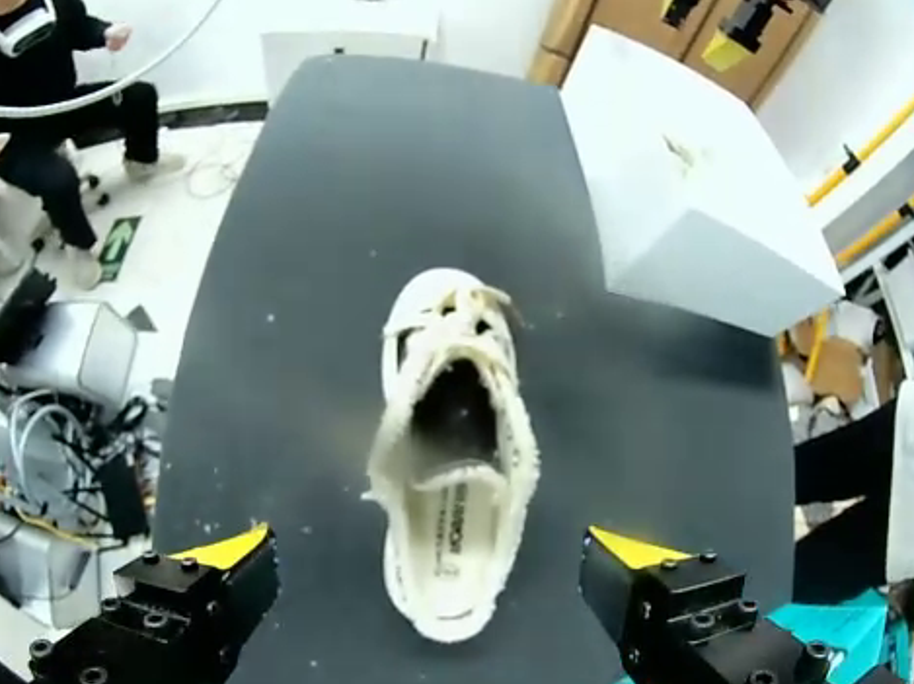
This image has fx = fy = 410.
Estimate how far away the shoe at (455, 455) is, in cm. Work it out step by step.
Real size ≈ 8.9 cm
Edge pixels: (372, 446), (539, 466)
Apparent size = √((539 − 372)² + (466 − 446)²) = 168 px
Distance from the camera = focal length × real size / apparent size = 410 × 8.9 / 168 = 21.7 cm
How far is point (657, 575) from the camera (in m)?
0.07
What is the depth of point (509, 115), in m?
0.45
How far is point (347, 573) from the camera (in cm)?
27.2
